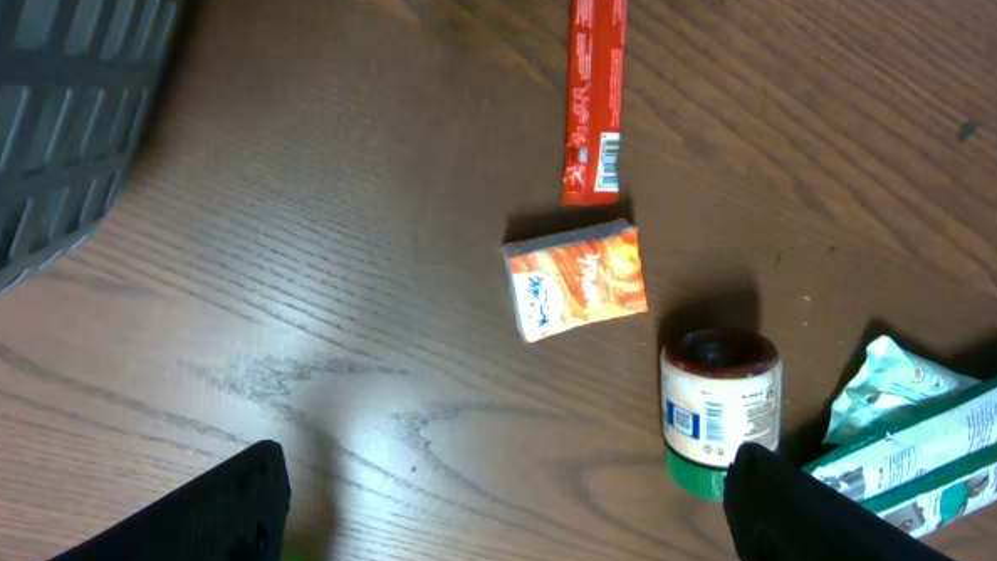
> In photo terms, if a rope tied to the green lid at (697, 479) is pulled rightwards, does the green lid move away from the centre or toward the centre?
Away from the centre
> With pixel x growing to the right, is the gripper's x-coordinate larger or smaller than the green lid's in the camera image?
Smaller
